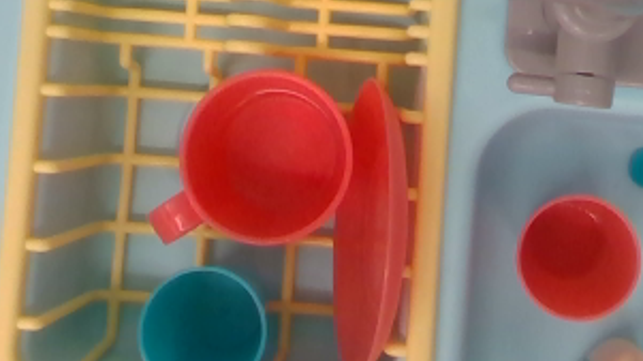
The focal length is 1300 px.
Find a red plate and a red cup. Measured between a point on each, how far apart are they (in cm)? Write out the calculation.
Red plate: pixel (374, 210), depth: about 42.0 cm
Red cup: pixel (265, 161), depth: about 47.6 cm
Offset in the image plane: about 4.3 cm
Depth offset = 47.6 - 42.0 = 5.6 cm
Straight-line distance = sqrt(offset in the image plane^2 + depth offset^2) = sqrt(4.3^2 + 5.6^2) = 7.1 cm
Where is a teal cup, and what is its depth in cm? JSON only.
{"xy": [204, 323], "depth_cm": 46.4}
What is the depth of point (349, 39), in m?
0.467
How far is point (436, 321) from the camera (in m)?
0.420
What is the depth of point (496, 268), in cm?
47.8
